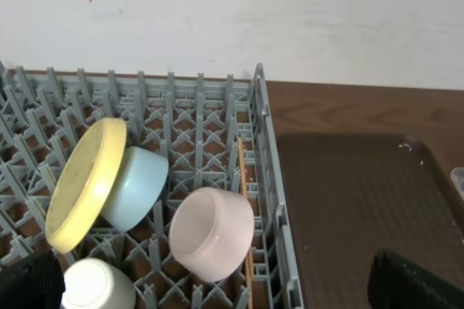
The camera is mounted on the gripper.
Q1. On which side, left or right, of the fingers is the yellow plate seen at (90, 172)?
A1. From what I can see, left.

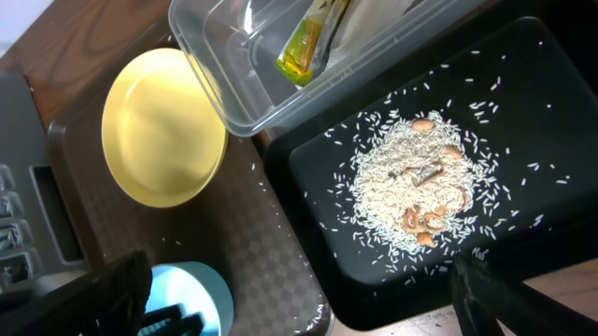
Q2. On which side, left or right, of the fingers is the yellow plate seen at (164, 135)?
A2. From what I can see, left.

